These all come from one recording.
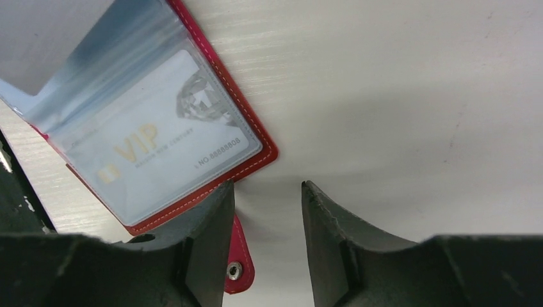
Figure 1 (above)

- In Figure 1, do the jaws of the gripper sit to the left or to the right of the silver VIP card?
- Right
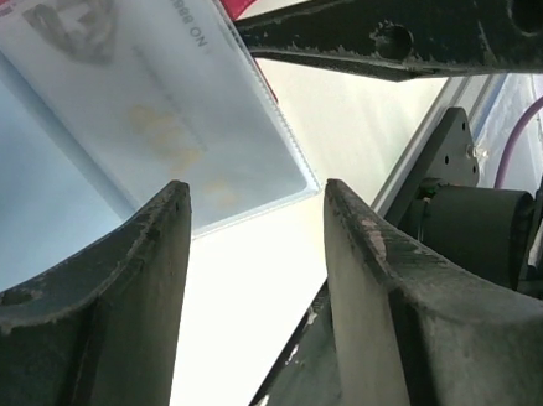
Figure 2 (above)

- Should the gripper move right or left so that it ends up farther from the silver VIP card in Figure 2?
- Right
